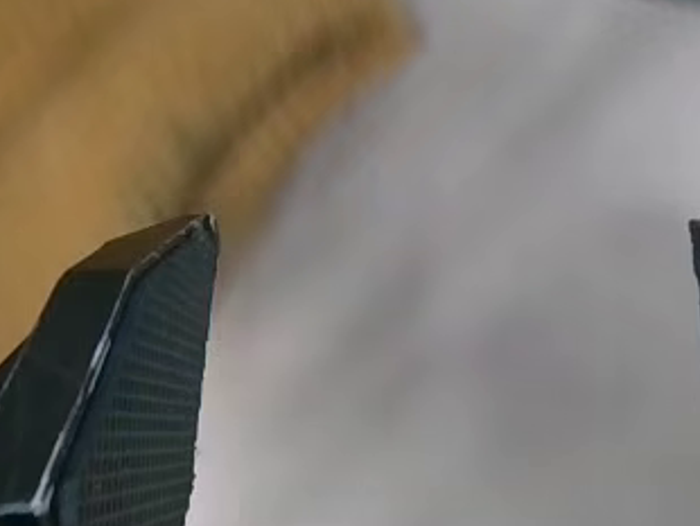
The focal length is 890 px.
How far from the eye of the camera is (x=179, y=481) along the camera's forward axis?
0.288 ft

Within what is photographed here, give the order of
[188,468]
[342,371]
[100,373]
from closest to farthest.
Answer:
[100,373], [188,468], [342,371]

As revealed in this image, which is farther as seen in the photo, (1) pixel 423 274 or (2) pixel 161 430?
(1) pixel 423 274

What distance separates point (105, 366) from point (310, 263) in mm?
72

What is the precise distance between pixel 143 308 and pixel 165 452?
14mm

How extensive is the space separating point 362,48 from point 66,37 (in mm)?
50

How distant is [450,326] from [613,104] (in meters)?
0.046

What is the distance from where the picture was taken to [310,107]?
14.3 cm

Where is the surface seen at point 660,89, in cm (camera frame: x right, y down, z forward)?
(5.2, -2.9, 14.4)

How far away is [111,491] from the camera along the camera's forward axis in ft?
0.227

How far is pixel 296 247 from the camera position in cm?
14.0

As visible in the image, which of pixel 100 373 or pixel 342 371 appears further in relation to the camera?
pixel 342 371

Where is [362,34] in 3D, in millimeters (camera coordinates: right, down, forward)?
(2, -38, 145)

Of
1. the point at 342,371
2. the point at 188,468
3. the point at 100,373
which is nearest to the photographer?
the point at 100,373

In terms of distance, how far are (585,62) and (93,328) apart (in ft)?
0.338

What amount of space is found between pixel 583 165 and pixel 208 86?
61mm

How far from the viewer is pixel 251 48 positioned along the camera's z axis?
14.0 cm

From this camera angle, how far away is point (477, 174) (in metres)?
0.142

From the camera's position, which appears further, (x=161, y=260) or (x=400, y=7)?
(x=400, y=7)

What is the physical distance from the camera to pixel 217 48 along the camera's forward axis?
140 millimetres

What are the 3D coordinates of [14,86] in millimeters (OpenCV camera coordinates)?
(-55, -29, 146)

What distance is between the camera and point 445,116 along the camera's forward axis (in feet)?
0.475

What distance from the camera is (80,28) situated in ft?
0.481
